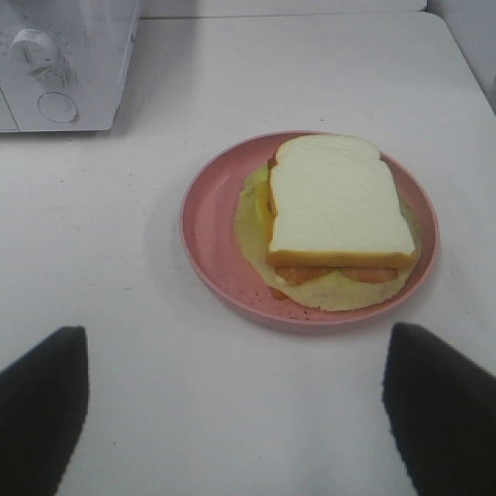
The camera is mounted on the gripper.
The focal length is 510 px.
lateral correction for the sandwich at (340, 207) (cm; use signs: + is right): 8.8
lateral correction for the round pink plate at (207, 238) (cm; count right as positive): -1.9
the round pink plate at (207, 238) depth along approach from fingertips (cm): 31.2
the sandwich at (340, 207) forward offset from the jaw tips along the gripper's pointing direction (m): 0.283
